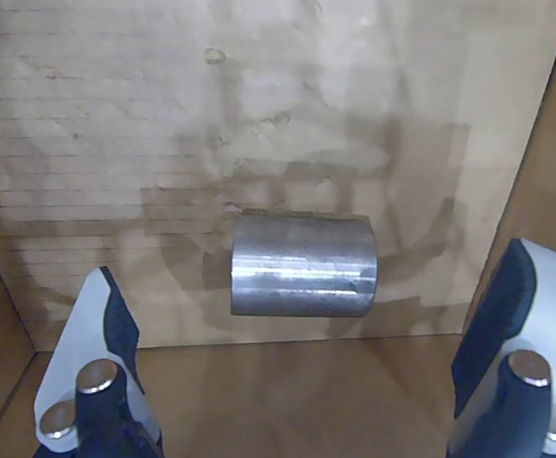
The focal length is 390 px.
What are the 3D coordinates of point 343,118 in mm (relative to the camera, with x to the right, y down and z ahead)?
(23, -39, 144)

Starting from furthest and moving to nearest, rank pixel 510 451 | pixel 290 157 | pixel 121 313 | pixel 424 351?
pixel 424 351 → pixel 290 157 → pixel 121 313 → pixel 510 451

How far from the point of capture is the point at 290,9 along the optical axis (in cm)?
12.4

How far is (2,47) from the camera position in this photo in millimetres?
128

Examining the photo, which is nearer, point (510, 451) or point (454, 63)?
point (510, 451)

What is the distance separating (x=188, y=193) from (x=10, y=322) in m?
0.10

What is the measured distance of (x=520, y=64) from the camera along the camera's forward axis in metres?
0.13

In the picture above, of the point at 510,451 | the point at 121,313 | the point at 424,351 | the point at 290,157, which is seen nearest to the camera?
the point at 510,451

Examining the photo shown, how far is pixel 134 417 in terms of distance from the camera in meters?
0.08

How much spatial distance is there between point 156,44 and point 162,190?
0.05 m

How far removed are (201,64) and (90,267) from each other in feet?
0.33

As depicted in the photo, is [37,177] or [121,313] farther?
[37,177]

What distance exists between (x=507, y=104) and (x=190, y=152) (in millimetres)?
123

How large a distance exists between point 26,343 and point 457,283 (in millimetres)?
208

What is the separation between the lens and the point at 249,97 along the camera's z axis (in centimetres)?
13.9

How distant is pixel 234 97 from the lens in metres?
0.14

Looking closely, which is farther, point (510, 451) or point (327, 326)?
point (327, 326)

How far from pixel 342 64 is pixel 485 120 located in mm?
62

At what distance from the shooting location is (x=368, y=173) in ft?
0.52

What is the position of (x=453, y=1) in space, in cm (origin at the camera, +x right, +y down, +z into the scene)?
(5.7, -7.5, 12.2)

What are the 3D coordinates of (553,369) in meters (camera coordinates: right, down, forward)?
(0.056, 0.030, 0.073)

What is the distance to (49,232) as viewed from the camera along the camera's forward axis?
0.17 metres

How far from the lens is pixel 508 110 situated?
14.2cm
